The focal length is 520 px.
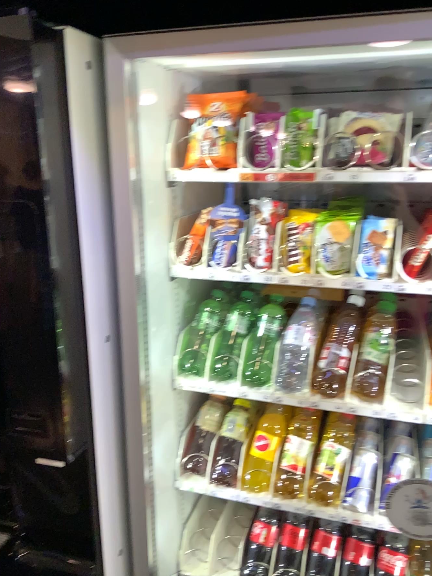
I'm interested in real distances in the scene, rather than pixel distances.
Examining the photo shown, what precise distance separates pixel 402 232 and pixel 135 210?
1.84ft

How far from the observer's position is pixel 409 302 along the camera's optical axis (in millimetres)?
1419

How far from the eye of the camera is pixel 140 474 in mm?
1119

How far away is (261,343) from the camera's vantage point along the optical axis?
1.24 meters

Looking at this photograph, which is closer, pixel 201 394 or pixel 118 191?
pixel 118 191

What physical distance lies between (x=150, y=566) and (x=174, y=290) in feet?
2.09

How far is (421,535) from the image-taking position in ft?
3.18

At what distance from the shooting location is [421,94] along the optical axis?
118 cm

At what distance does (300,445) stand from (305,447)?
12mm

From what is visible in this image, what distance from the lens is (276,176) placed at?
106cm

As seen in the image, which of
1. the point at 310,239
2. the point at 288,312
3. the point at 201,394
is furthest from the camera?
the point at 288,312

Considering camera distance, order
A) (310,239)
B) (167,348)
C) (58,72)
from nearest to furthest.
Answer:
(58,72) → (310,239) → (167,348)

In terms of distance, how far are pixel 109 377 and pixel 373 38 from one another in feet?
2.64

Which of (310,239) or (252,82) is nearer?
(310,239)

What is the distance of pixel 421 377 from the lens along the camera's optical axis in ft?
3.80

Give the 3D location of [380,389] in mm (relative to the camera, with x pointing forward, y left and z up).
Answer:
(1381, -440, -272)

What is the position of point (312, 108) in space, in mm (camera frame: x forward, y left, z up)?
(1184, -222, 411)

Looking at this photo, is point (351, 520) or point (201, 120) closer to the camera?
point (201, 120)

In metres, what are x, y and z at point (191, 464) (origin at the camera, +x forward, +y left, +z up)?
(1.33, 0.06, -0.45)

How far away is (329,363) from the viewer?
1157mm

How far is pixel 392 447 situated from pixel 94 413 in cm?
73

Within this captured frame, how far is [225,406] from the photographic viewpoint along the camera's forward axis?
1.36 m

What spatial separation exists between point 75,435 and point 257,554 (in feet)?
2.21
